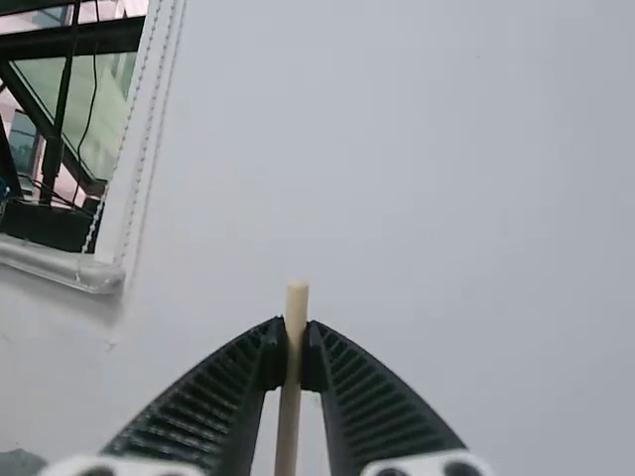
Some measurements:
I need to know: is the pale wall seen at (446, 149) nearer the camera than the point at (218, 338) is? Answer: yes
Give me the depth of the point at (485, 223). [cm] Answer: approx. 34.6 cm
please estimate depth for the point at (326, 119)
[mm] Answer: approx. 417 mm
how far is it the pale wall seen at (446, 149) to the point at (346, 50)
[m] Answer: approx. 0.137 m
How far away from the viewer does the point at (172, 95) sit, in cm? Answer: approx. 51.1 cm
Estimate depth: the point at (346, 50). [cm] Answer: approx. 41.2 cm
